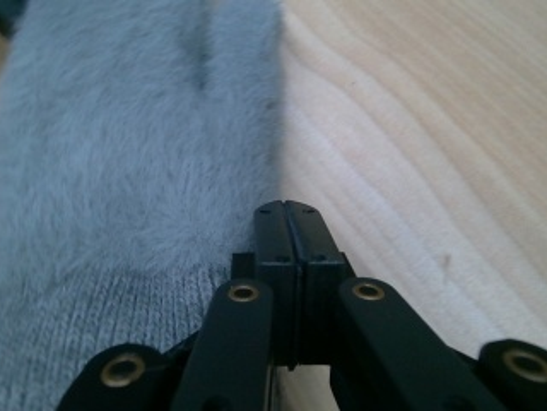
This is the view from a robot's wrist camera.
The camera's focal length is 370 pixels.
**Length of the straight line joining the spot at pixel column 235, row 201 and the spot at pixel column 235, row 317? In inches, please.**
roughly 2.3 in

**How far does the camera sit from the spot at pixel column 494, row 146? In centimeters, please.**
roughly 14.0 cm

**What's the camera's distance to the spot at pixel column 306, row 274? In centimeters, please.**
roughly 7.6 cm

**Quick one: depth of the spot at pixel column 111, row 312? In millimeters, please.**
roughly 94 mm

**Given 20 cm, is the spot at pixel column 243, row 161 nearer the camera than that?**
yes

